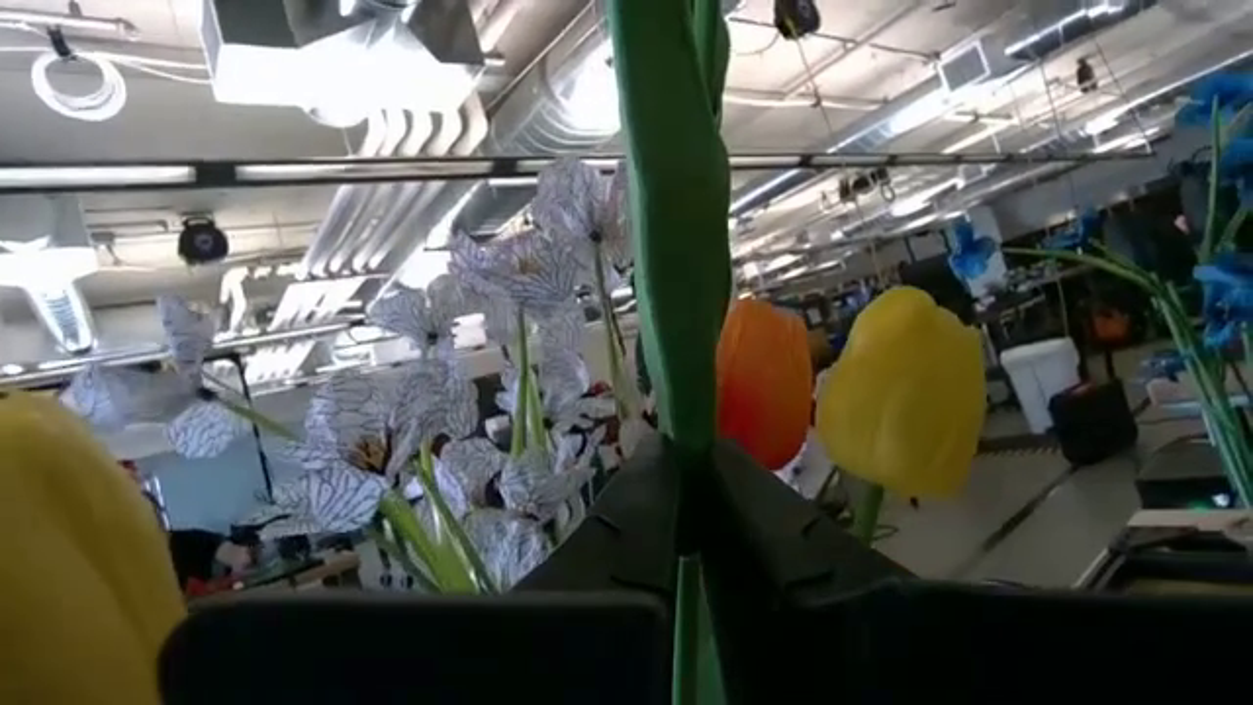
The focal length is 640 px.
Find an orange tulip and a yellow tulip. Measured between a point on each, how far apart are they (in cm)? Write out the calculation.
Orange tulip: pixel (764, 343), depth ≈ 15.4 cm
Yellow tulip: pixel (903, 402), depth ≈ 14.1 cm
Gap across the image ≈ 3.1 cm
Depth gap = 15.4 - 14.1 = 1.3 cm
Straight-line distance = √(gap across the image² + depth gap²) = √(3.1² + 1.3²) = 3.4 cm
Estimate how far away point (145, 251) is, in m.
4.598
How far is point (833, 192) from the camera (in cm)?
520.9
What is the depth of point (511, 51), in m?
3.216
